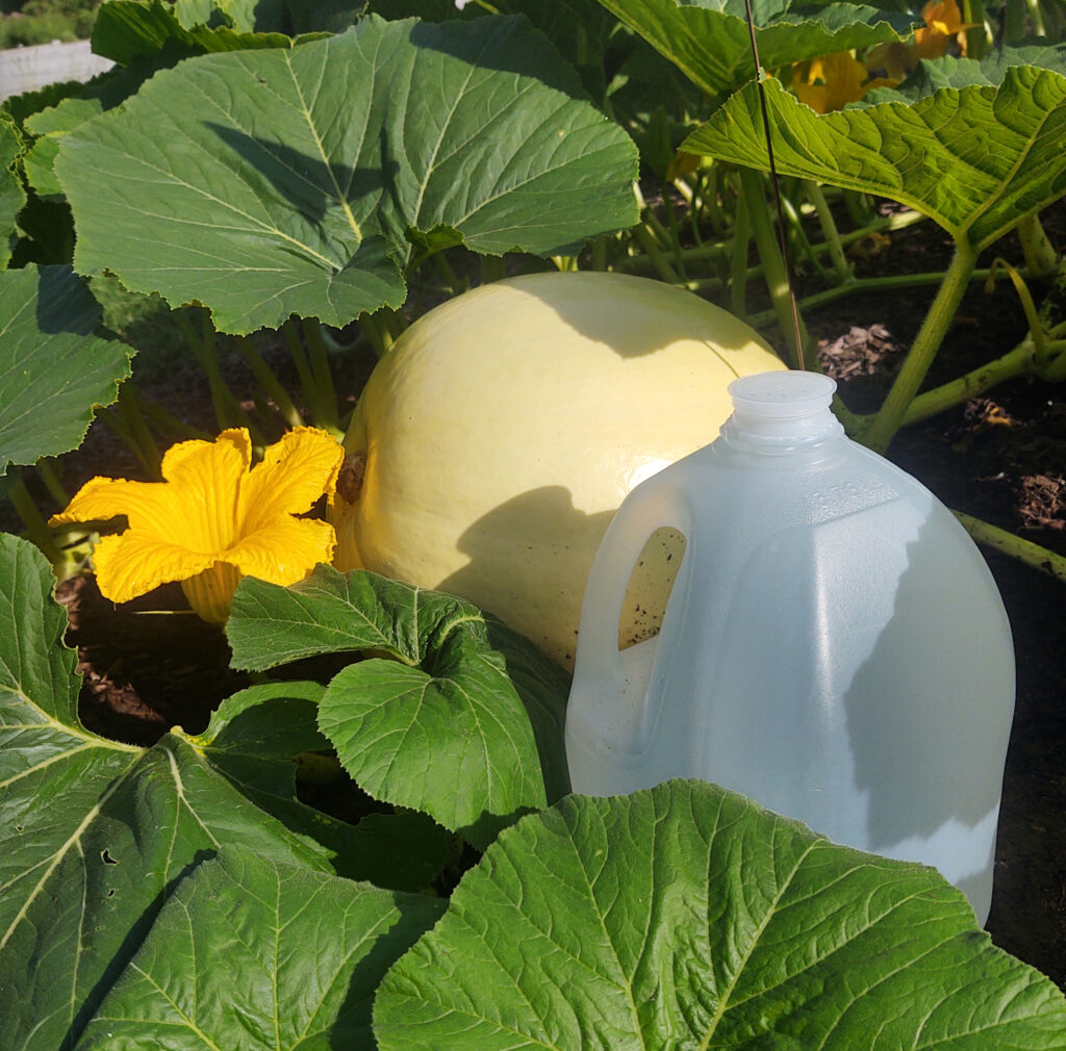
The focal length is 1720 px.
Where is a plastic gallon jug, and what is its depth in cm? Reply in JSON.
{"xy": [805, 641], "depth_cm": 58.7}
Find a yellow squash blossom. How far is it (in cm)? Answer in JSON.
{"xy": [216, 519], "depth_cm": 75.9}
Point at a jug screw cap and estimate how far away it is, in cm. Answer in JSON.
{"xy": [782, 411], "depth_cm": 58.9}
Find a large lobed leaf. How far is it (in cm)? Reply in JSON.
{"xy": [341, 170], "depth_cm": 84.3}
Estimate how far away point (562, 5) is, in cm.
95.9
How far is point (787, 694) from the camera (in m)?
0.591
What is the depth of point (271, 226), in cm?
82.1
